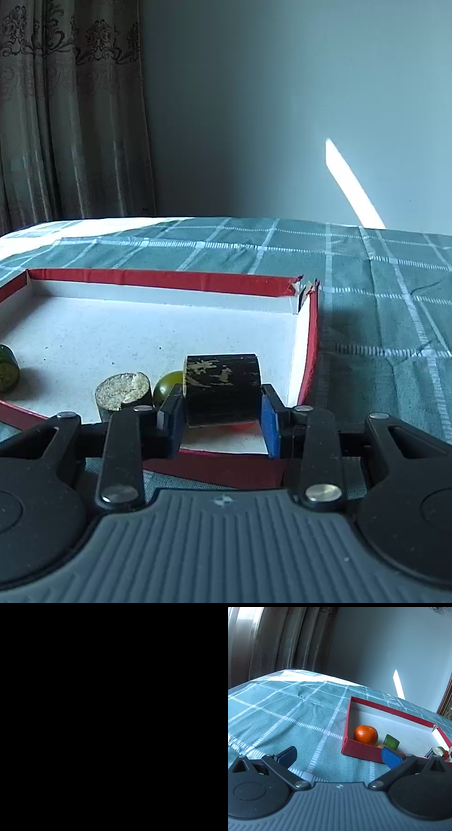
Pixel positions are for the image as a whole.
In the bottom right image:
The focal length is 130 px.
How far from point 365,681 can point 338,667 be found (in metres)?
0.31

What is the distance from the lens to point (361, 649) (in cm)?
108.1

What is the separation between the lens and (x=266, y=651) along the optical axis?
2.156 feet

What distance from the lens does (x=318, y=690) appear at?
41.4cm

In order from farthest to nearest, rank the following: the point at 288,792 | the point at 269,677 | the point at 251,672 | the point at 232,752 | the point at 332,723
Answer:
the point at 251,672, the point at 269,677, the point at 332,723, the point at 232,752, the point at 288,792

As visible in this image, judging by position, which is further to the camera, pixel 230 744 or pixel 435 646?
pixel 435 646

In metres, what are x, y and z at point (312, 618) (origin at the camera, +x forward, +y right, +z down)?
(0.738, -0.209, -0.767)

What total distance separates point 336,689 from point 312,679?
126 mm

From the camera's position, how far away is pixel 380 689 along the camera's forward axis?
1157 millimetres

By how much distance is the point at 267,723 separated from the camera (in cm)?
20.8

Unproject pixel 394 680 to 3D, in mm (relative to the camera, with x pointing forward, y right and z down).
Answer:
(1072, 500, -350)

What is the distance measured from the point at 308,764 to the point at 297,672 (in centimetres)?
52.0

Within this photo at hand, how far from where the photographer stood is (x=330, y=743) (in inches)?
8.51

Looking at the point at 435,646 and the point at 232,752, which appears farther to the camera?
the point at 435,646

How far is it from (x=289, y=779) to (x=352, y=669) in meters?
1.25

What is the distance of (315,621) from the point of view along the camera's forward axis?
77.1 centimetres

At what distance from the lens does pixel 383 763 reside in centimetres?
20.2
